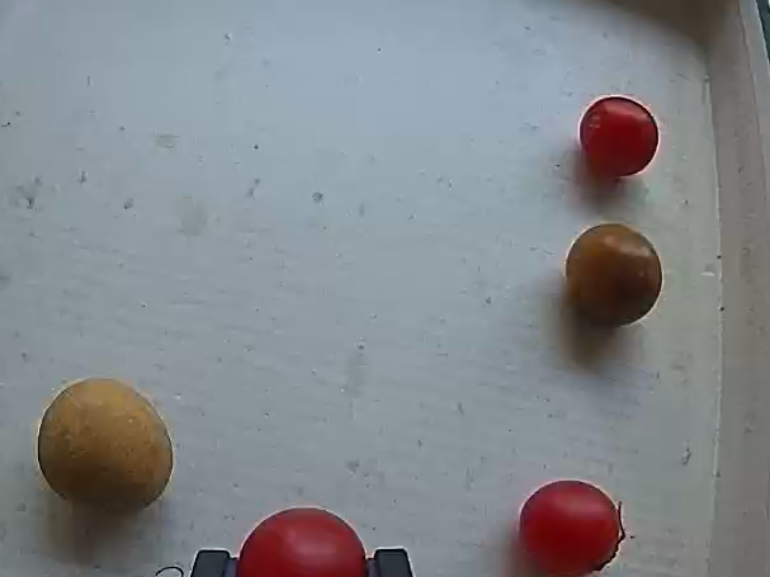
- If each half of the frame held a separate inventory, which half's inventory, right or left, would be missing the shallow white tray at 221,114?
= right
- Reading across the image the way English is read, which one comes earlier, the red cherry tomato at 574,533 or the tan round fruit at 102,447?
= the tan round fruit
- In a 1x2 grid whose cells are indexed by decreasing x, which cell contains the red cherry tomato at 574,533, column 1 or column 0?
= column 0
